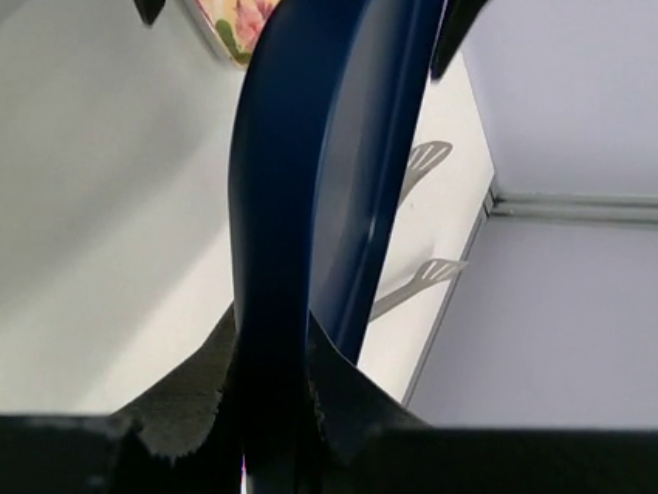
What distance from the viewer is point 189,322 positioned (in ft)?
1.22

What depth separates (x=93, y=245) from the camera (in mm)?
308

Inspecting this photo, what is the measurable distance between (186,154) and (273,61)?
11.33 inches

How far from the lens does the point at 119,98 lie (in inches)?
12.37

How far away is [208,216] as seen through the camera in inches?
14.83

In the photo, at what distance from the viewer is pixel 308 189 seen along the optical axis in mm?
84

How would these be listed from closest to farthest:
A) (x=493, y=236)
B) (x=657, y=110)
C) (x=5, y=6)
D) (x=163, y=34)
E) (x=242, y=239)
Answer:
(x=242, y=239) → (x=5, y=6) → (x=163, y=34) → (x=657, y=110) → (x=493, y=236)

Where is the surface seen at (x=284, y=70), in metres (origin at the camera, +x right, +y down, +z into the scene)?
(-0.006, -0.024, 0.081)

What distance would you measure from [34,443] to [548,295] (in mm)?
804

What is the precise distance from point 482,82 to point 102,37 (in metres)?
0.55

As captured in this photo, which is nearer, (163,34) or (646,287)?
(163,34)

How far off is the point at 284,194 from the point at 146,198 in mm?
268

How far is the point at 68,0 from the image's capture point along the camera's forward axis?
0.28 metres

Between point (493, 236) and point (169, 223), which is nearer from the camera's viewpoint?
point (169, 223)

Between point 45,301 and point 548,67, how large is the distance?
60.9 centimetres

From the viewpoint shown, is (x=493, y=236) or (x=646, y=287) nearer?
(x=646, y=287)

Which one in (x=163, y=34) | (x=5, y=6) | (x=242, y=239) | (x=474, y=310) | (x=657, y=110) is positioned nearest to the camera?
(x=242, y=239)

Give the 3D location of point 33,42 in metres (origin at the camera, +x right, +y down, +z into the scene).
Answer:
(-0.138, -0.096, 0.271)

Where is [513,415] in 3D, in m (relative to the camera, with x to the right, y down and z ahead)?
(0.204, 0.188, 0.695)

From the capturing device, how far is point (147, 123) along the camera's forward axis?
0.33m

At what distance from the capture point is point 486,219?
87.4 centimetres

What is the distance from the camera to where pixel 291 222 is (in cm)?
8.7

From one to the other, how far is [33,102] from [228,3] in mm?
150
